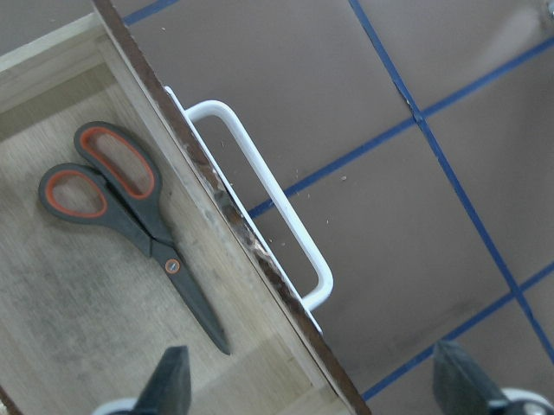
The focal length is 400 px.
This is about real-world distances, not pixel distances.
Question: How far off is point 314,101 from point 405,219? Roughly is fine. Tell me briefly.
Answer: Straight line: 169mm.

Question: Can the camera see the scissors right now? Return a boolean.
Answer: True

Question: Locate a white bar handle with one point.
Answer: 286,210

